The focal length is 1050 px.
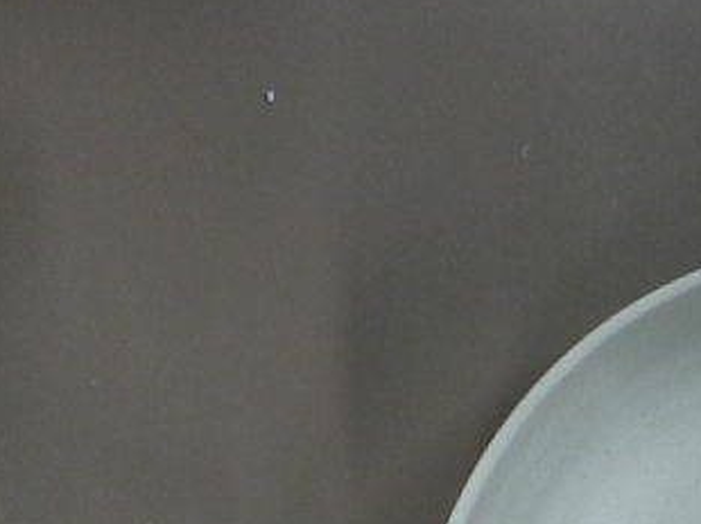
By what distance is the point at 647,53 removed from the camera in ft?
0.802

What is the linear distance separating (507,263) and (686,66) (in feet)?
0.212

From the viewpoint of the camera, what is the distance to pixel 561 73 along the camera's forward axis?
24.1 centimetres

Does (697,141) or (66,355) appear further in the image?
(697,141)

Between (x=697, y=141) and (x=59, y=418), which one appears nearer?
(x=59, y=418)

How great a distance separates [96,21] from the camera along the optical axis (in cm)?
22.9

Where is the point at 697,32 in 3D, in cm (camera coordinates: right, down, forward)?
(8.2, -5.4, 24.7)

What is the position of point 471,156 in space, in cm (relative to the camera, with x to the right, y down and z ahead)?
(2.7, -2.4, 23.6)

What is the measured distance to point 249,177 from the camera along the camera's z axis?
0.749 feet

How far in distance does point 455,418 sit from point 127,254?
0.078 m

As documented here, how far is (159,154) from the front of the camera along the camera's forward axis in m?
0.226

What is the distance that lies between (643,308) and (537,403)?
3.0 centimetres

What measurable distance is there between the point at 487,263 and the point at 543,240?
14 millimetres

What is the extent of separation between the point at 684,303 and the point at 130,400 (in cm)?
11.6

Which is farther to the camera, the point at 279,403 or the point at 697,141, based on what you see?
the point at 697,141

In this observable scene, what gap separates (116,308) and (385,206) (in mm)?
62

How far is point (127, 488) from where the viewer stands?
0.216 meters

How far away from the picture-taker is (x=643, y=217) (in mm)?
239

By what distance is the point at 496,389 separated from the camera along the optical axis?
230 millimetres

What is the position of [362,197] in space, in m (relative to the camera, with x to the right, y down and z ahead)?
(0.003, -0.014, 0.231)

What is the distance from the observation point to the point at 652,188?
9.46 inches
